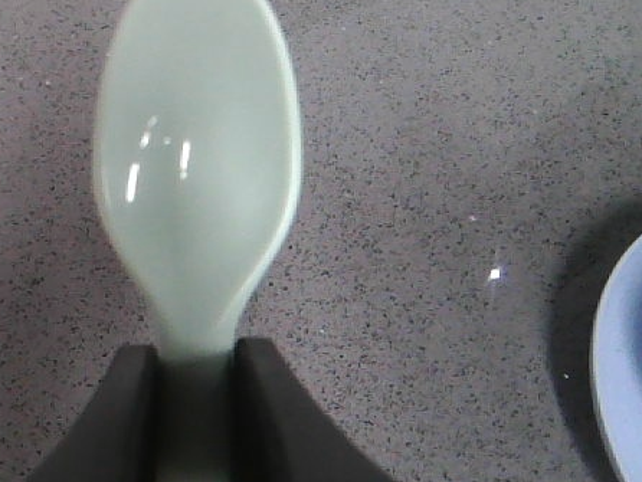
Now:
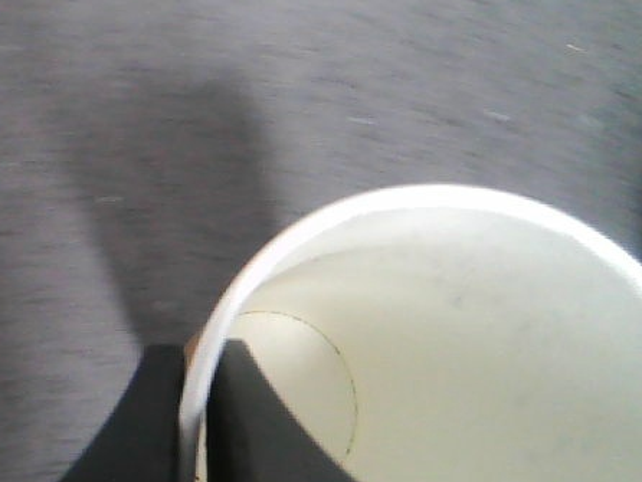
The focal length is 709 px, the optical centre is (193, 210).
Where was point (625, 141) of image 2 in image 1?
[547, 248]
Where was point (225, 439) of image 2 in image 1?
on the gripper
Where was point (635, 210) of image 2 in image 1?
[547, 295]
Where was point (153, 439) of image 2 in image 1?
on the gripper
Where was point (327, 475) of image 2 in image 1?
on the gripper
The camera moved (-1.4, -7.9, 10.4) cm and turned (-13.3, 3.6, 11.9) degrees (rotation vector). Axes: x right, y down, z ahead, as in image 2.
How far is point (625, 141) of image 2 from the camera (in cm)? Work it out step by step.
In image 1: (547, 248)
Lens distortion: small
Without the rotation = (547, 248) rotated by (13.3, -3.6, -11.9) degrees = (485, 15)
Disparity in x = 485 - 625 = -140 px
Pixels from centre = 485 - 193 = 292 px
Depth = (focal length * move right - pixels from centre * move ahead) / disparity = (709 * (-1.4) - 292 * 10.4) / (-140) = (-992.6 - 3036.8) / (-140) = -4029.4 / (-140) = 28.8 cm
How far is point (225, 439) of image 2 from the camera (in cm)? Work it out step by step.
In image 1: it moves with the camera, so can't triangulate
Depth: about 9.1 cm
